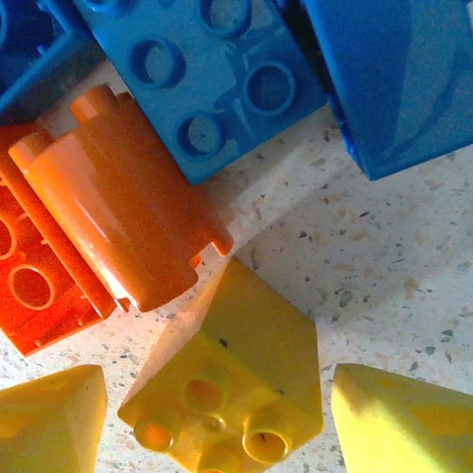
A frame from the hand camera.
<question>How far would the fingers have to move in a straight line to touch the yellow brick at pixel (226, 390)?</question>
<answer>Around 0.020 metres to the yellow brick at pixel (226, 390).</answer>
